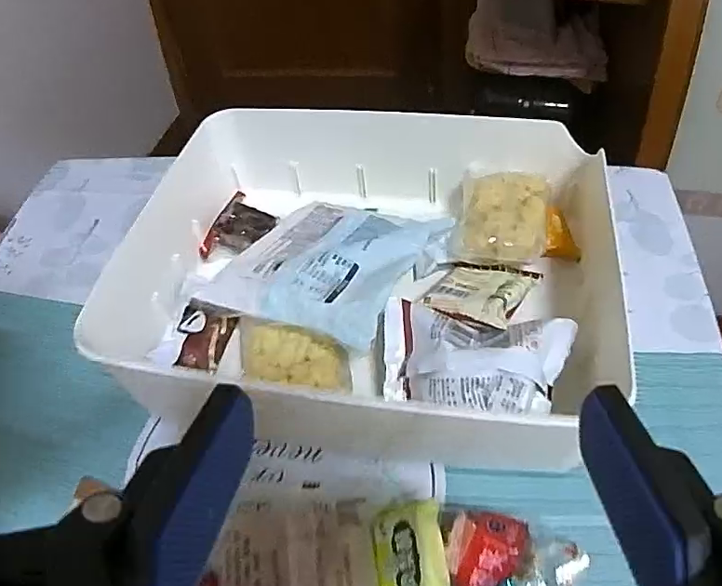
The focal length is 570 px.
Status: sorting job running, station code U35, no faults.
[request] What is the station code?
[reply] The station code is U35.
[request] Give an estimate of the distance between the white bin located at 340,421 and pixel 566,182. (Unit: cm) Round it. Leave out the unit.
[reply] 26
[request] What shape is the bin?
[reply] The bin is rectangular with rounded corners and an open top.
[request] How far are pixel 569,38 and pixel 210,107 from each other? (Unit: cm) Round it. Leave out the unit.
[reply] 114
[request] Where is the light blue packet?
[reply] The light blue packet is in the white bin, among other packets.
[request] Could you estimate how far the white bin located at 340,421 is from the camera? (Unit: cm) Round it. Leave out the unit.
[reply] 29
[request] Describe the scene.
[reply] A white plastic bin holding assorted packaged snacks sits on a table with a teal and white patterned covering. More packets lie in front of it, between two dark gripper fingers. Behind the table is brown wooden furniture with folded cloth on a shelf.
